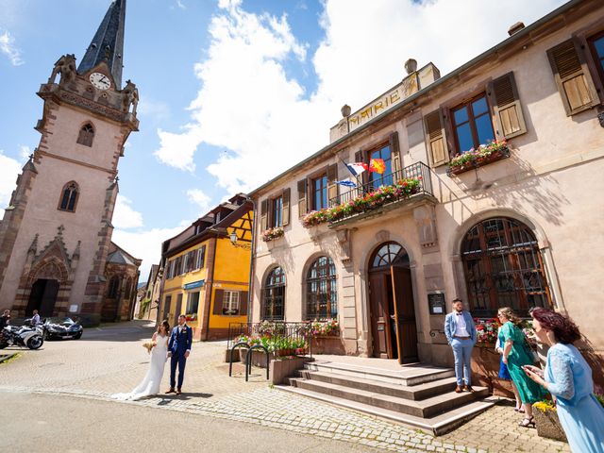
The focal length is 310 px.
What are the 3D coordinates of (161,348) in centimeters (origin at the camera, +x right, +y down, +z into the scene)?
(-315, 275, 693)

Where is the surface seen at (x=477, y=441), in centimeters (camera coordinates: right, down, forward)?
(239, 294, 422)

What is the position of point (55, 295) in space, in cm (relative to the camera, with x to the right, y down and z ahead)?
(-1828, 514, 2286)

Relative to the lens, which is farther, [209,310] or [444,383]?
[209,310]

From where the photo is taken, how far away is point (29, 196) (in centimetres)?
2303

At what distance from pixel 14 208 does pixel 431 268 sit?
2808 cm

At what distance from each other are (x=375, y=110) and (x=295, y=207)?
15.9ft

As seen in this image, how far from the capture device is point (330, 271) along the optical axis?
35.6ft

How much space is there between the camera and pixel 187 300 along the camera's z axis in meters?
20.5

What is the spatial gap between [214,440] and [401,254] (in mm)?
6691

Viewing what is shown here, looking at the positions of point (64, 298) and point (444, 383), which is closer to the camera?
point (444, 383)

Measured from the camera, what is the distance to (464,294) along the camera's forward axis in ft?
23.9

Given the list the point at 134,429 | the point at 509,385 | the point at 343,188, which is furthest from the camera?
the point at 343,188

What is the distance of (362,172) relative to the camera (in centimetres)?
1014

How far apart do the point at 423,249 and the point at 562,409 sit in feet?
19.5

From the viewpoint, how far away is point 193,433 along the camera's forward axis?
14.8ft

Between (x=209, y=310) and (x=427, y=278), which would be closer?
(x=427, y=278)

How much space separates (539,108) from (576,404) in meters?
7.00

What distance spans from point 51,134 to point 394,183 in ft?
94.7

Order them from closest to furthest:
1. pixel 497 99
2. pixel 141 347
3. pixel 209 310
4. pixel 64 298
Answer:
pixel 497 99
pixel 141 347
pixel 209 310
pixel 64 298

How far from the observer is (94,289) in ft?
78.3

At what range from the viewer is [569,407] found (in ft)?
7.85

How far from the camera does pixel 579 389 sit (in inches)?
92.3
